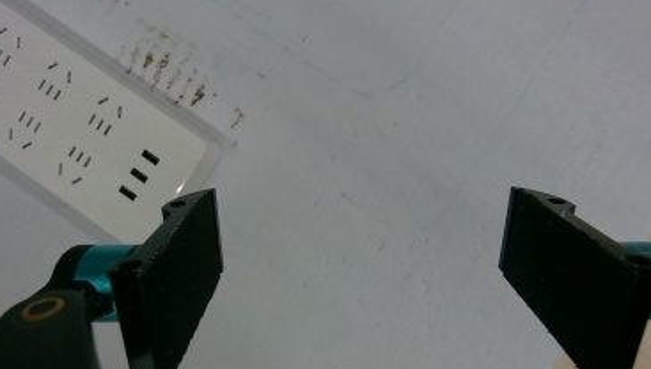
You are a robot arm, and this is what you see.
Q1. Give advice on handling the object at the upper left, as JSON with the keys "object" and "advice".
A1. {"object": "power strip", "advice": "Unplug it before moving it, hold it by its casing, and keep it dry and metal tips out of the slots."}

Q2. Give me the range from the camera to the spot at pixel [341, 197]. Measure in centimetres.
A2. 26.9 centimetres

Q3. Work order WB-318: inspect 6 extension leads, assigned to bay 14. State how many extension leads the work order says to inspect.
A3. The work order says to inspect 6 extension leads.

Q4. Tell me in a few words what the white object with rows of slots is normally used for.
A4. Powering several electrical devices

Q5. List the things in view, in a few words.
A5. White power strip, black gripper fingers, marked pale surface

